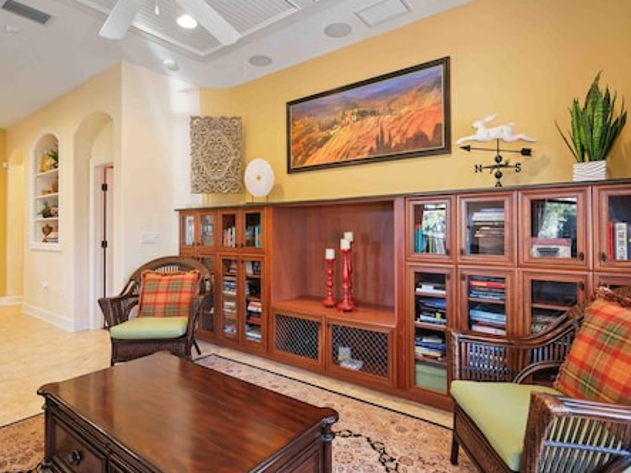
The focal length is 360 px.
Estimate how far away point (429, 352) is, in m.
2.516
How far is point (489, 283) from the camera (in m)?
2.289
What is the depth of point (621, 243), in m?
1.911
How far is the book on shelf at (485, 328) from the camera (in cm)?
229.1
